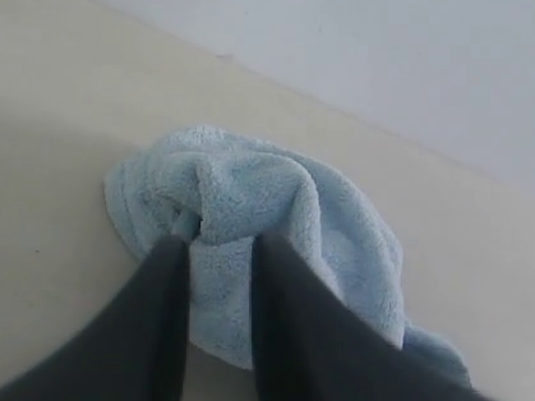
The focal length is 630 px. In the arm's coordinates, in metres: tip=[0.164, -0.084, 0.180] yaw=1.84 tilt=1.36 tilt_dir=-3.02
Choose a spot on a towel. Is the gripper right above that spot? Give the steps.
Towel: at (215, 187)
Where the gripper would land: below the image
Gap right in the image ≈ 0.074 m
Gap up in the image ≈ 0.209 m
Image right, in the arm's axes = (cos(yaw), sin(yaw)) = (cos(1.84), sin(1.84)) = (-0.266, 0.964)
Image up, in the arm's axes = (-sin(yaw), cos(yaw)) = (-0.964, -0.266)
Move = gap right × image right + gap up × image up = 0.074 × (-0.266, 0.964) + 0.209 × (-0.964, -0.266) = (-0.221, 0.016) m
Goal = tip + move = (0.164, -0.084) + (-0.221, 0.016) = (-0.057, -0.068) m
Distance to move = √((-0.221)² + 0.016²) = 0.222 m
Lined up (within 0.02 m)? 0.222 ≥ 0.02, so no
